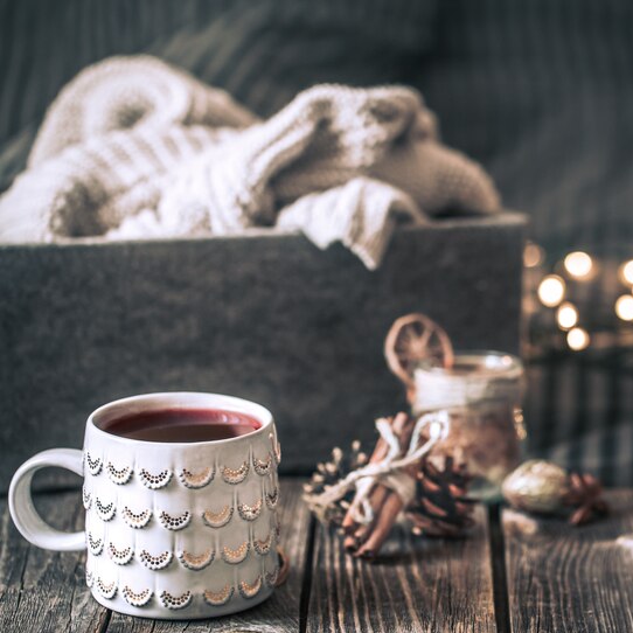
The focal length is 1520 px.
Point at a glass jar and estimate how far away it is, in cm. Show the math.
Pixel: (477, 415)
Edges: (461, 352), (496, 496)
Size in pixels = sqrt((496 - 461)**2 + (496 - 352)**2) = 148 px
Physical size ~ 8.4 cm
Distance = focal length * physical size / size in pixels = 1520 * 8.4 / 148 = 86.3 cm
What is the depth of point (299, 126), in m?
0.917
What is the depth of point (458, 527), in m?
0.815
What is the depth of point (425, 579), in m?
0.769
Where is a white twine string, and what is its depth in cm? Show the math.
Pixel: (387, 467)
Edges: (315, 507), (446, 417)
Size in pixels = sqrt((446 - 315)**2 + (507 - 417)**2) = 159 px
Physical size ~ 8.1 cm
Distance = focal length * physical size / size in pixels = 1520 * 8.1 / 159 = 77.4 cm
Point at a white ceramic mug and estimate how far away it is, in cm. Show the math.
Pixel: (169, 512)
Edges: (11, 491), (277, 528)
Size in pixels = sqrt((277 - 11)**2 + (528 - 491)**2) = 269 px
Physical size ~ 12.6 cm
Distance = focal length * physical size / size in pixels = 1520 * 12.6 / 269 = 71.2 cm
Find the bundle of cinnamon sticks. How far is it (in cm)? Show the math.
Pixel: (377, 501)
Edges: (360, 556), (405, 414)
Size in pixels = sqrt((405 - 360)**2 + (556 - 414)**2) = 149 px
Physical size ~ 7.7 cm
Distance = focal length * physical size / size in pixels = 1520 * 7.7 / 149 = 78.6 cm
